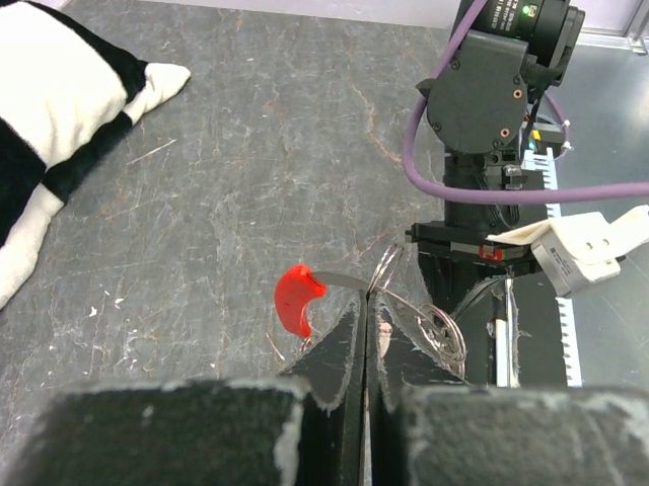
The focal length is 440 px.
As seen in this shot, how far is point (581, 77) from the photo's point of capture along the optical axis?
643 millimetres

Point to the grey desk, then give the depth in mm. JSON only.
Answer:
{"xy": [240, 152], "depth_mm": 588}

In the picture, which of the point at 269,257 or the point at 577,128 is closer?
the point at 269,257

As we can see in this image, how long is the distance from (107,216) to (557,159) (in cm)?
56.2

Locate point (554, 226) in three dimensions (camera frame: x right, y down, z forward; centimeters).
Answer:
(14.0, -1.0, 25.3)

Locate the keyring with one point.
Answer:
[436,326]

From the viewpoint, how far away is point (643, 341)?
39.7 cm

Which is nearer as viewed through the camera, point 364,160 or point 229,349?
point 229,349

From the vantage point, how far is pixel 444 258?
14.15 inches

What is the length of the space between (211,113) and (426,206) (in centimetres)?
33.5

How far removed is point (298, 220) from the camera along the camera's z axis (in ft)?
1.70

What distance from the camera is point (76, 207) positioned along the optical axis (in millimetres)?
550

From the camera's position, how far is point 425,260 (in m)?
0.38

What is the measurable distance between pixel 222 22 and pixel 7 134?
0.44 metres

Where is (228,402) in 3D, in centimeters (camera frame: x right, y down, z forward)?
(-0.7, 1.2, 3.4)

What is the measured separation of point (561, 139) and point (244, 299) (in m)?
0.46

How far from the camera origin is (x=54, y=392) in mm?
420

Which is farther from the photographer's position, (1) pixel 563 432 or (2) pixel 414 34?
(2) pixel 414 34

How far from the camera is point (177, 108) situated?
0.65m
